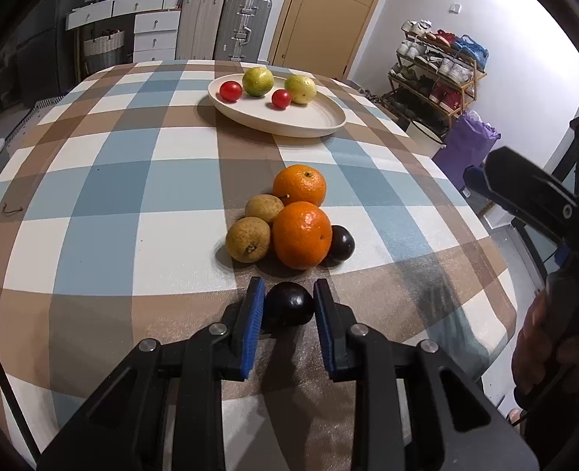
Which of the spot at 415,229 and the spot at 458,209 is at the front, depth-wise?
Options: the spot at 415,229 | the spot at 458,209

the spot at 415,229

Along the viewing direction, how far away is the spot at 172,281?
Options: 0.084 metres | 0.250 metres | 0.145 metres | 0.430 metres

0.145 metres

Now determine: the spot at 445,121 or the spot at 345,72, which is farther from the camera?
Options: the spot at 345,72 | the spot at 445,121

the spot at 345,72

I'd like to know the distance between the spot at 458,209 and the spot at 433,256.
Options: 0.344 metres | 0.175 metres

0.175 metres

